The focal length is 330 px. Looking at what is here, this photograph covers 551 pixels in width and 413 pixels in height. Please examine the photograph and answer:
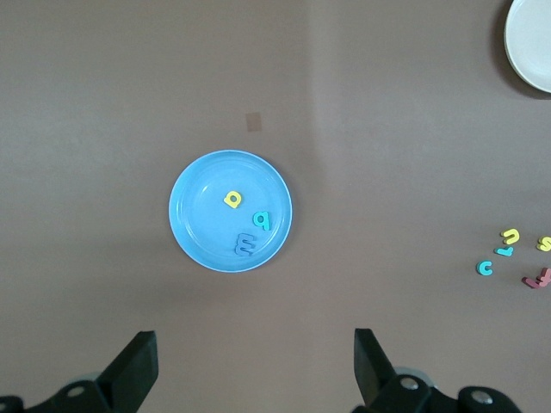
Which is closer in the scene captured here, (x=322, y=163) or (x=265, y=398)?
(x=322, y=163)

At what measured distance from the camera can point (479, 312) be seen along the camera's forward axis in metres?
0.577

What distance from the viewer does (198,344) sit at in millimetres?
582

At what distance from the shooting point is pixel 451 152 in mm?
551

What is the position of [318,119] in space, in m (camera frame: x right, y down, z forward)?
(0.067, -0.149, 0.546)

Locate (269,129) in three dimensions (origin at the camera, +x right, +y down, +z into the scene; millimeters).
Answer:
(-14, -133, 548)

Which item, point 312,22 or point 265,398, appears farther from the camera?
point 265,398

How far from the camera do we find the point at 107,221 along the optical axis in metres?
0.562

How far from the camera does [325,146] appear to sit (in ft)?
1.806

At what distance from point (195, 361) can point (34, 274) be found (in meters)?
0.315

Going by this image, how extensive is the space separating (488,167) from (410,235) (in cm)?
17.2

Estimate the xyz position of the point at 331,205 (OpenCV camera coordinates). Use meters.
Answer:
(0.088, -0.009, 0.560)

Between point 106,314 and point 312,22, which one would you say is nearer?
point 312,22

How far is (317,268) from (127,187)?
34.7 centimetres

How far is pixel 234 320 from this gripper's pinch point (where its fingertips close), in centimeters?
43.8

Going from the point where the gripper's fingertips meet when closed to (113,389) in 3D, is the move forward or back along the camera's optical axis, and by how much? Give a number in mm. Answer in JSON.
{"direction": "back", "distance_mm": 51}

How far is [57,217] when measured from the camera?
1.840 ft

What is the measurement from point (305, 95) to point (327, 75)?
4.9cm

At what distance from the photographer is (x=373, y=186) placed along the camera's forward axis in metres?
0.557

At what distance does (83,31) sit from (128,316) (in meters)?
0.478

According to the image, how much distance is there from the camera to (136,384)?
0.422 feet

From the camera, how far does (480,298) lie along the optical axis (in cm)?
57.5

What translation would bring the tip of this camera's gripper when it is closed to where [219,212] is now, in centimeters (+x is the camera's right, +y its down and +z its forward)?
(-8.6, -5.8, 39.1)

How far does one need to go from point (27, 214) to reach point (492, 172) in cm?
78.6

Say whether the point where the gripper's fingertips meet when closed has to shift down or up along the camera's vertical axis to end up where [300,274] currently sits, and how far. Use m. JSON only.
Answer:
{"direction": "down", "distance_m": 0.047}
